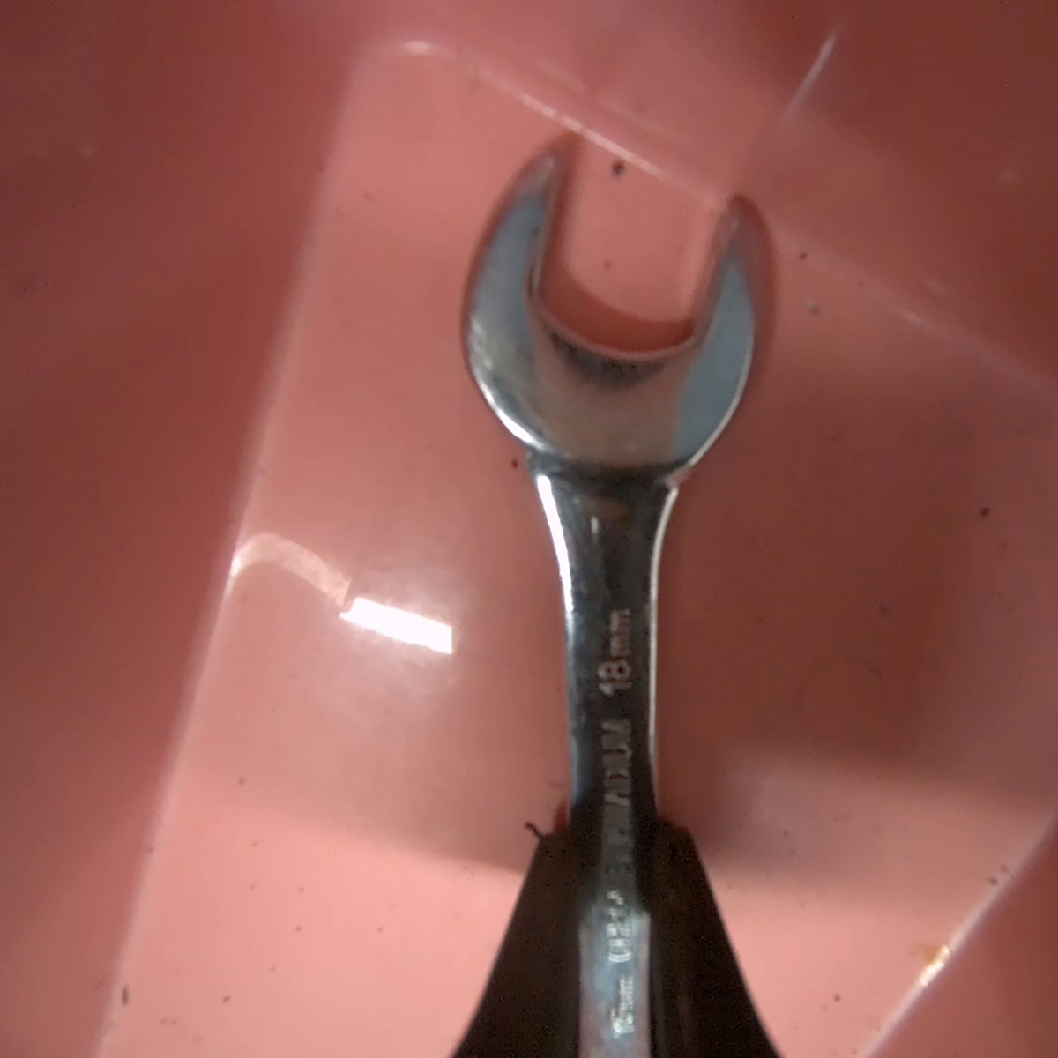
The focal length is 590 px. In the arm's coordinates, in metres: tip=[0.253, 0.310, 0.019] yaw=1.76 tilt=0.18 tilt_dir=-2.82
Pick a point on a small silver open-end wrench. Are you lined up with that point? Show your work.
Small silver open-end wrench: at (614, 416)
Going straight down, the gripper lands at: (621, 865)
Gap right in the picture ≈ -0.002 m
Gap up in the picture ≈ 0.066 m
Picture right, in the arm's axes = (cos(yaw), sin(yaw)) = (cos(1.76), sin(1.76)) = (-0.188, 0.982)
Picture up, in the arm's axes = (-sin(yaw), cos(yaw)) = (-0.982, -0.188)
Move = gap right × picture right + gap up × picture up = -0.002 × (-0.188, 0.982) + 0.066 × (-0.982, -0.188) = (-0.064, -0.014) m
Target = tip + move = (0.253, 0.310) + (-0.064, -0.014) = (0.189, 0.296) m
Length of the move = √((-0.064)² + (-0.014)²) = 0.066 m
Lined up (within 0.02 m)? 0.066 ≥ 0.02, so no
